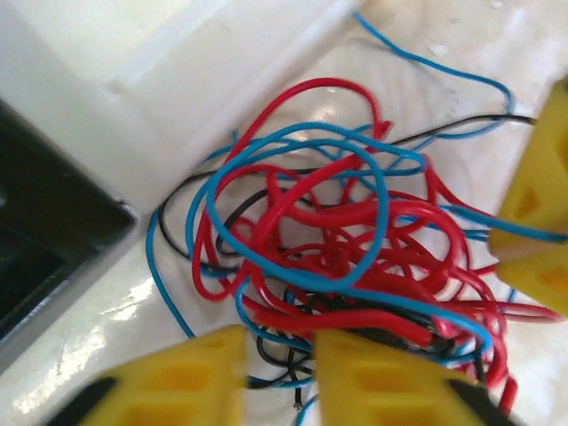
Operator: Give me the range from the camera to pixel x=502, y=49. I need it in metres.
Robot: 0.144 m
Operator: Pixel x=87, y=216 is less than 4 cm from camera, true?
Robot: No
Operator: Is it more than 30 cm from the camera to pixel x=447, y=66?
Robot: No
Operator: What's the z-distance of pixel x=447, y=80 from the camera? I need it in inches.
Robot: 5.4 in
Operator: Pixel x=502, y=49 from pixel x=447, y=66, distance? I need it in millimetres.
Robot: 29 mm
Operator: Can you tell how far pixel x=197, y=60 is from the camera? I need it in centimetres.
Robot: 7.3 cm
